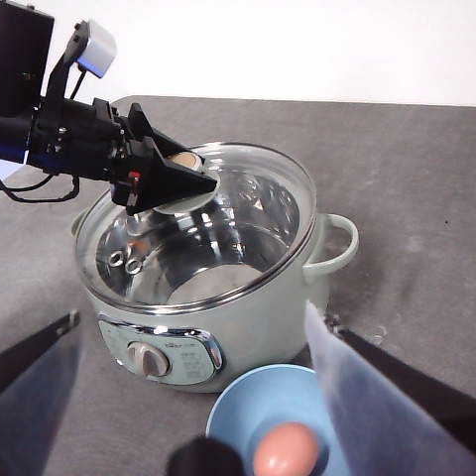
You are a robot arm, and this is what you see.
Query: Move the jaws to point at the egg: how far each way (inches)?
Result: Translate 2.7 in to the right and 8.2 in down.
Query: What forward distance along the tool axis separates the fingertips from the egg (inches)?
Result: Something like 5.8 in.
